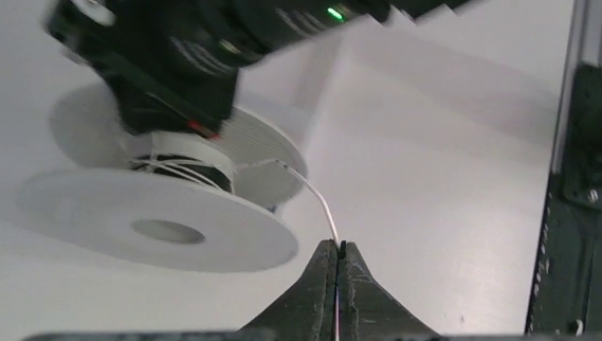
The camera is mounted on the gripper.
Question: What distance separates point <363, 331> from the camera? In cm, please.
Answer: 7.3 centimetres

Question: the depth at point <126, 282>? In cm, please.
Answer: 46.4 centimetres

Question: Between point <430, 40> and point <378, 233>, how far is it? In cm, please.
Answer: 26.6 centimetres

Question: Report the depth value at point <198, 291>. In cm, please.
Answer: 46.4 centimetres

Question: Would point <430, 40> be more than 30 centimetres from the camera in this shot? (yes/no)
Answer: yes

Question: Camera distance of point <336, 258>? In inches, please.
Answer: 4.9 inches

